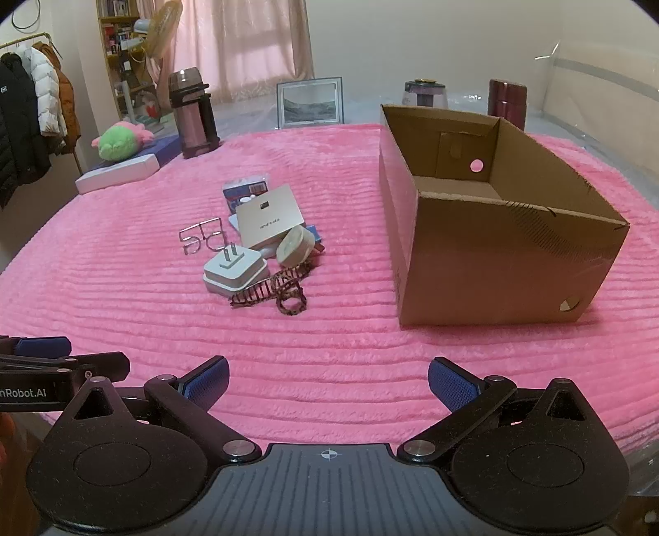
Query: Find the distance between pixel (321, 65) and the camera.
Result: 1213 mm.
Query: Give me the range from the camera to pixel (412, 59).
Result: 1145 mm.
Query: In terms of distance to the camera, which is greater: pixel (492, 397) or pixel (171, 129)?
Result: Pixel (171, 129).
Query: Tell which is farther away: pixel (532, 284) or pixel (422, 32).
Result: Pixel (422, 32).
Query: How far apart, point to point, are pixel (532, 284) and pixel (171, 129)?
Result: 1966 mm.
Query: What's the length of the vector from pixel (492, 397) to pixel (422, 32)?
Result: 1607 mm.
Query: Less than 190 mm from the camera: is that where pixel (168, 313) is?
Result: No.
